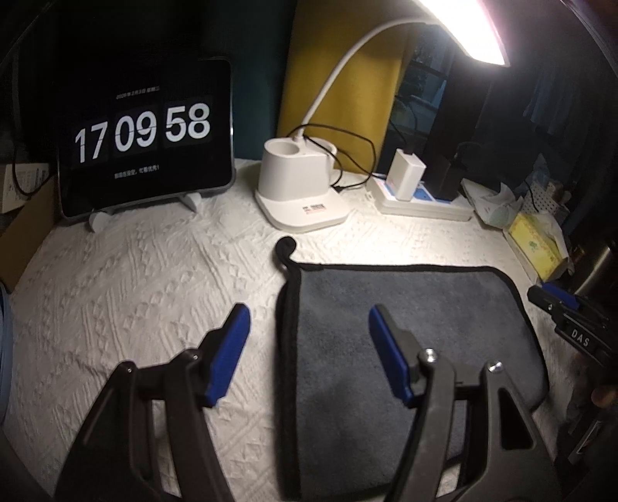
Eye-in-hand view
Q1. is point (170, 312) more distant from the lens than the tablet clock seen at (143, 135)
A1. no

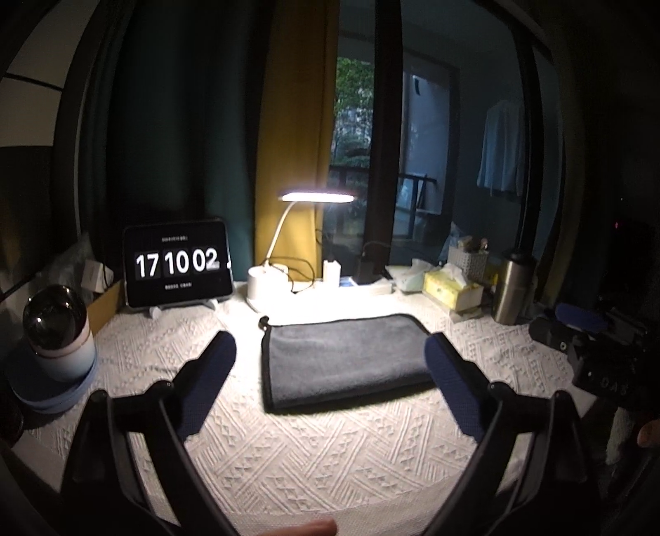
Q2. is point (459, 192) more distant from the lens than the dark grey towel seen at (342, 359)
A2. yes

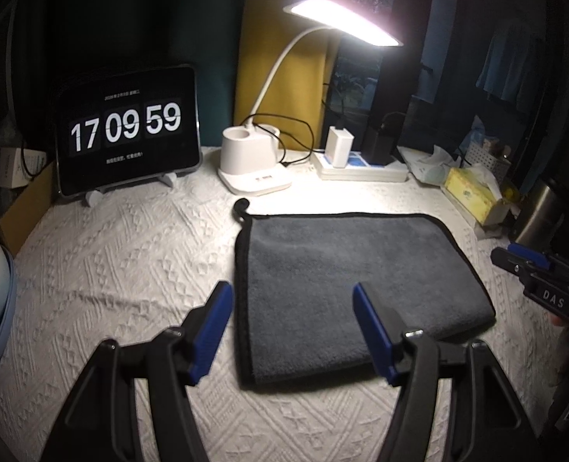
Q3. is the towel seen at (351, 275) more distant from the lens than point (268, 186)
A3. no

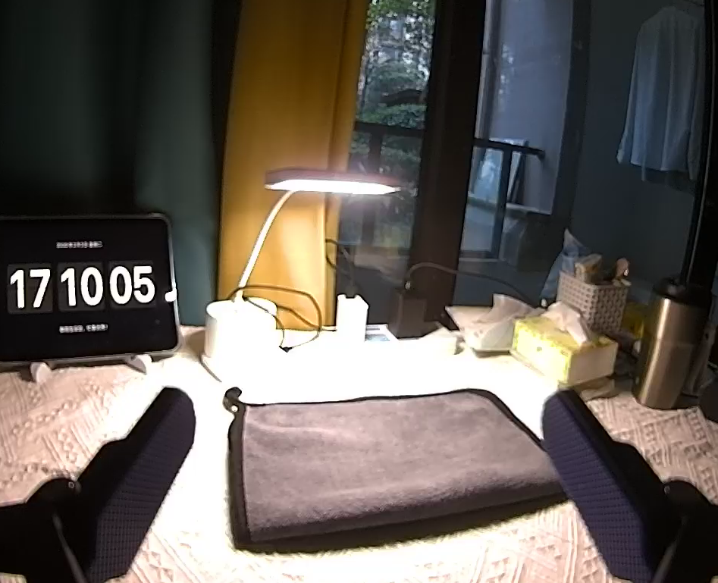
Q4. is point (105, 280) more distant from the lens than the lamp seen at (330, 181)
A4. yes

